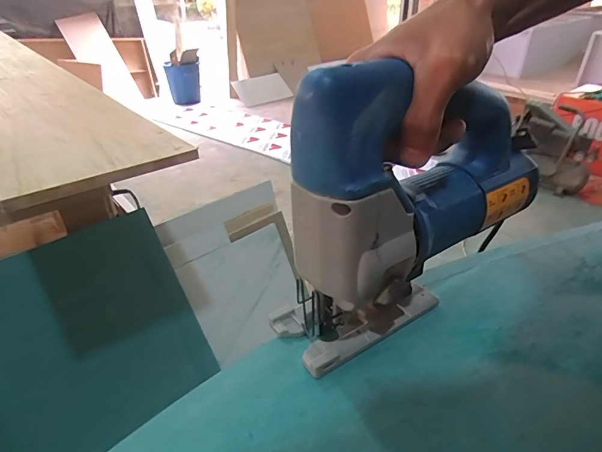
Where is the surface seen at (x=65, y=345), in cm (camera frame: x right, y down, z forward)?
(-51.4, 26.0, 86.1)

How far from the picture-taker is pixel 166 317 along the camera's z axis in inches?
39.54

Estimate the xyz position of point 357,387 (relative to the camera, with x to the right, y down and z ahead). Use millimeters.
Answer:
(39, 113, 275)

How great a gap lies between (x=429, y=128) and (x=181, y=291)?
932mm

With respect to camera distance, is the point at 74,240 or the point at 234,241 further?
the point at 234,241

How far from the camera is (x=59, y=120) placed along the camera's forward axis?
765mm

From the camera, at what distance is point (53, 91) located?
3.089 ft

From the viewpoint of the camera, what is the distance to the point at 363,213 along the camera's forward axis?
0.238 m

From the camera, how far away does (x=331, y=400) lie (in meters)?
0.268

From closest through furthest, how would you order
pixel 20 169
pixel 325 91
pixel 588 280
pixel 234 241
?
pixel 325 91 → pixel 588 280 → pixel 20 169 → pixel 234 241

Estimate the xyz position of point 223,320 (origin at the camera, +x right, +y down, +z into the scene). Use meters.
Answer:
(-0.224, 0.272, 1.133)

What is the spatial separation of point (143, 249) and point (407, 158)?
0.886 m

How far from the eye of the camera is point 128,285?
0.968m

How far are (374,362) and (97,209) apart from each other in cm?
87.3

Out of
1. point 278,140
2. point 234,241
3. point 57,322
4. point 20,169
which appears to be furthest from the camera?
point 278,140

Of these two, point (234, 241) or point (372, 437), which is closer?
point (372, 437)

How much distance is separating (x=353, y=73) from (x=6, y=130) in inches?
28.83

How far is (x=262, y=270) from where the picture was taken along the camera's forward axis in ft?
3.969

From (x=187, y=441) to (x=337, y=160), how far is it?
0.195 m

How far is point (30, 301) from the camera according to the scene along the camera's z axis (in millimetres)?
839

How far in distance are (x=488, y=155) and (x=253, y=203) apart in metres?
0.968

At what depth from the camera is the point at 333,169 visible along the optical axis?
0.744ft

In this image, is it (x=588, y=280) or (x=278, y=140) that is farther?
(x=278, y=140)
